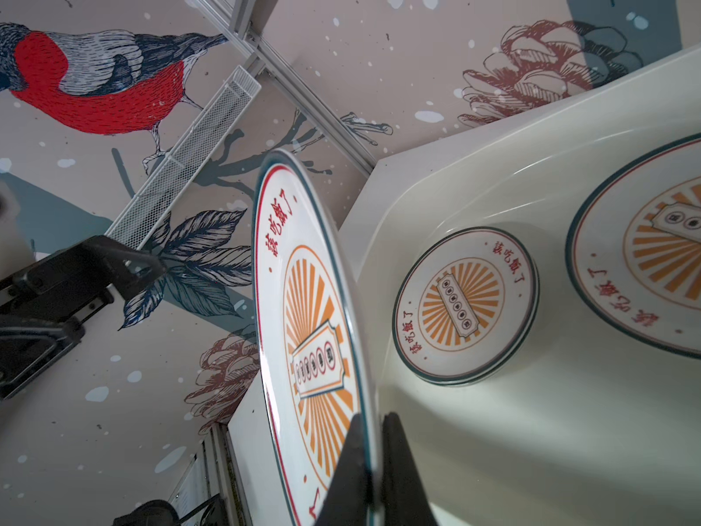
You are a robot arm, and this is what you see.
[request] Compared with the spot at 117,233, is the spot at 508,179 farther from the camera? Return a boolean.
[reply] False
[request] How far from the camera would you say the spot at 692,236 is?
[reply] 7.8 inches.
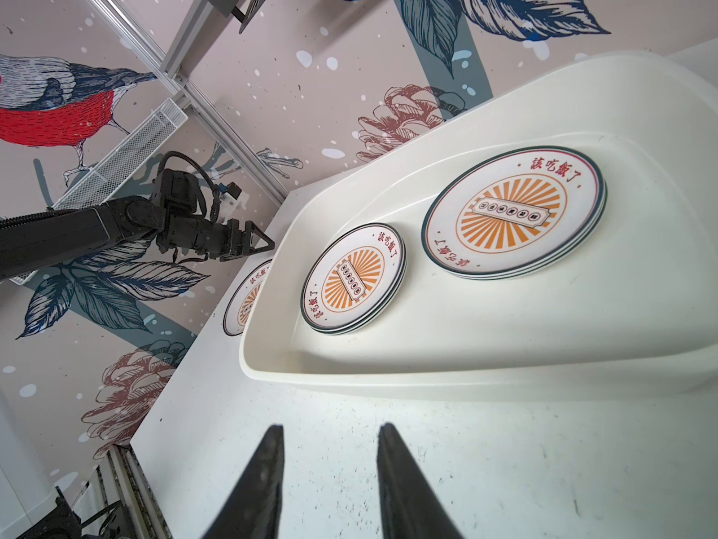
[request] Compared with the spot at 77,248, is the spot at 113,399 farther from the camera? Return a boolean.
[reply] True
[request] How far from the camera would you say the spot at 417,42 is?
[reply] 19.5 inches.
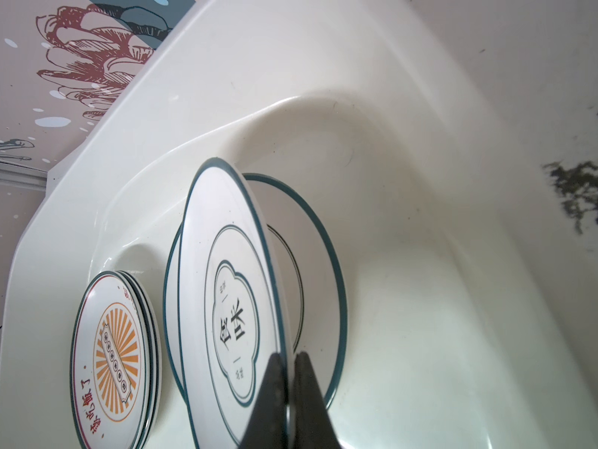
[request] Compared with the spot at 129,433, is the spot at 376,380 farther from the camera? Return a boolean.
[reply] False
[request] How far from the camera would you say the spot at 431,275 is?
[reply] 5.2 inches.
